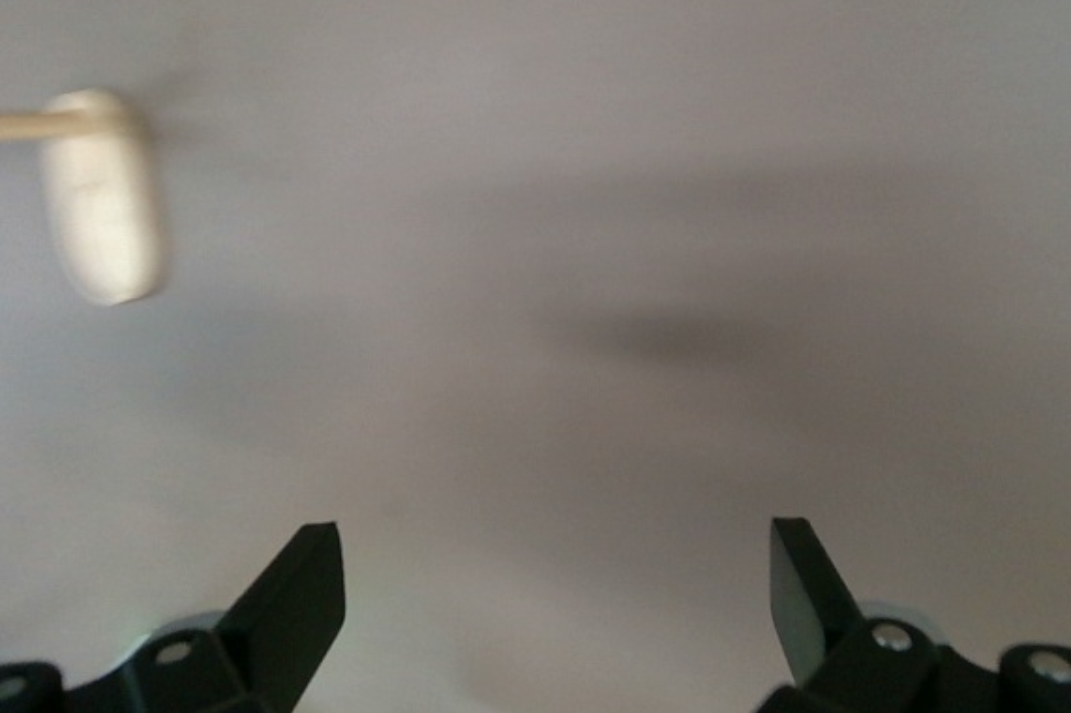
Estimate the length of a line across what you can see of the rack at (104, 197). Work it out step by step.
Actual size ≈ 21.5 cm
Opposite edges: (62, 94), (124, 301)
Apparent size = √((124 - 62)² + (301 - 94)²) = 216 px
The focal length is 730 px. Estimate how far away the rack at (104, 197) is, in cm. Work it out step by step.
Distance = focal length × actual size / apparent size = 730 × 21.5 / 216 = 72.7 cm
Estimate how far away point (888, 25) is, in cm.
38.5
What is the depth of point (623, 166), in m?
0.473
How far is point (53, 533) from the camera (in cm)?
97.7
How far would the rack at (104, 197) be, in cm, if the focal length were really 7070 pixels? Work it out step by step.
Distance = focal length × actual size / apparent size = 7070 × 21.5 / 216 = 703.7 cm
